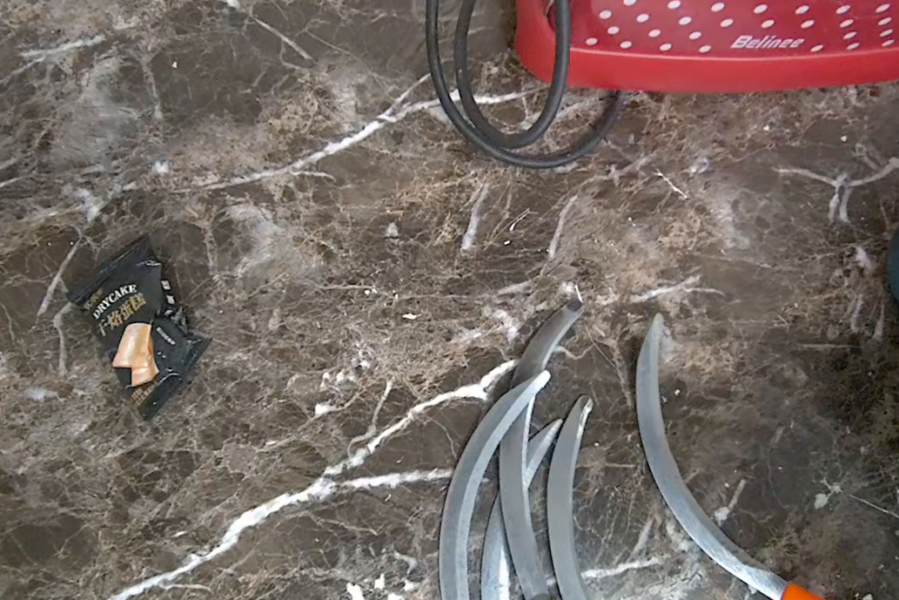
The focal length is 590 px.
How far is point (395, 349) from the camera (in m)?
0.341
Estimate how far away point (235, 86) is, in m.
0.357
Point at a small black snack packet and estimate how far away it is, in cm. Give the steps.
Pixel: (138, 318)
Edges: (106, 263), (180, 388)
Span in the image = sqrt((180 - 106)**2 + (388 - 263)**2) = 145 px
Actual span ~ 7.6 cm
Depth = focal length * actual span / span in the image = 590 * 7.6 / 145 = 30.9 cm
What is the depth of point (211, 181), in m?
0.346
